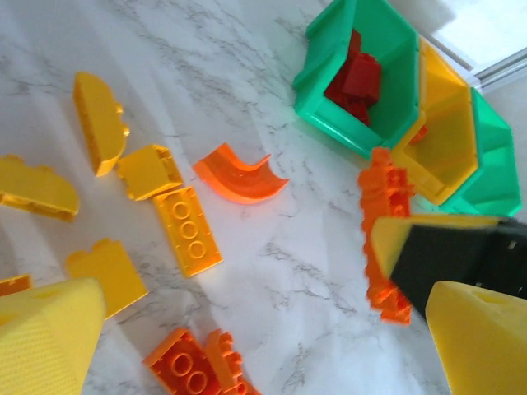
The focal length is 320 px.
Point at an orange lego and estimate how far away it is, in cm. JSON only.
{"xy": [242, 183], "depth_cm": 28.0}
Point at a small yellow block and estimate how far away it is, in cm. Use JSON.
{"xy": [109, 263], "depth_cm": 19.1}
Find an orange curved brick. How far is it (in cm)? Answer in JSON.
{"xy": [389, 192], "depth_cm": 21.0}
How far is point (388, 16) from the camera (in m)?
0.38
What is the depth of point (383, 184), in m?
0.21
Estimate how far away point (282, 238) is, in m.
0.30
